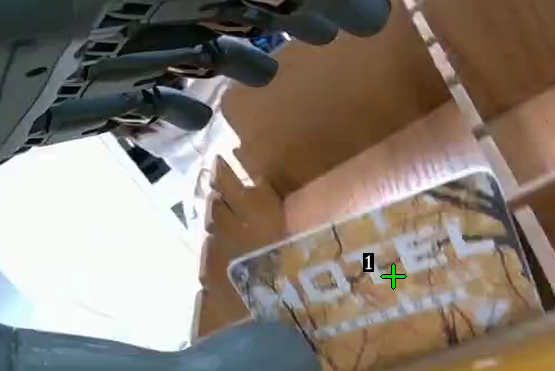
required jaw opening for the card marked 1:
4.6 cm.
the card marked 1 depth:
9.1 cm.
